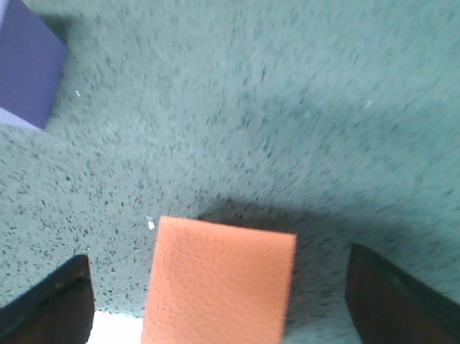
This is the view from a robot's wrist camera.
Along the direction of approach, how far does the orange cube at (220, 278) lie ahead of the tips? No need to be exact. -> 4 centimeters
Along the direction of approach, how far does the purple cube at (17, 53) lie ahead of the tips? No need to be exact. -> 12 centimeters
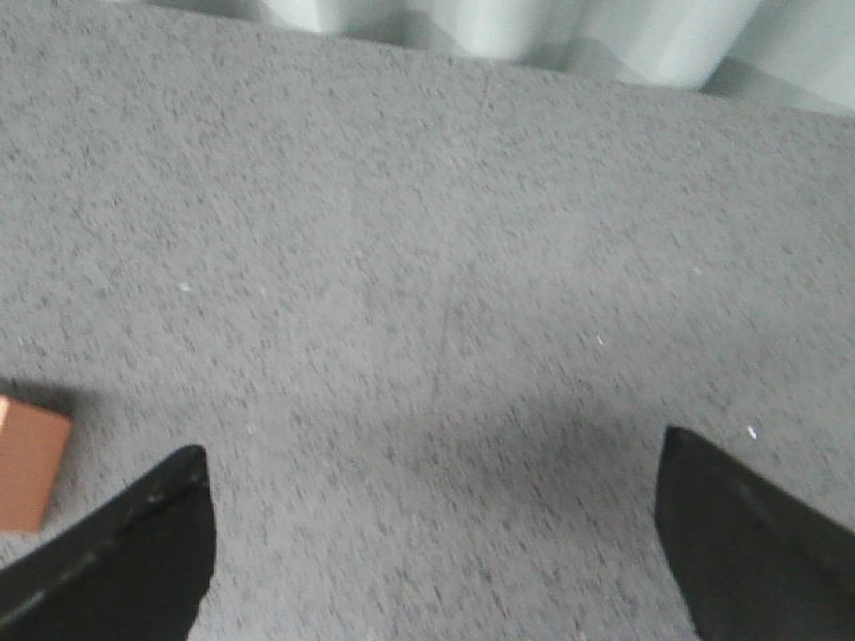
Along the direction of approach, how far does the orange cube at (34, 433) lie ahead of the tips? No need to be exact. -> 18 centimeters
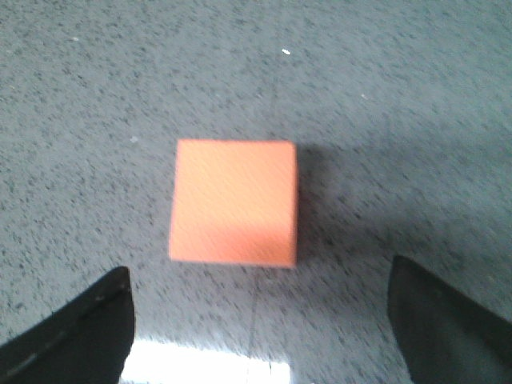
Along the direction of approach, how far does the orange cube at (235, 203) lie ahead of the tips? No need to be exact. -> 8 centimeters
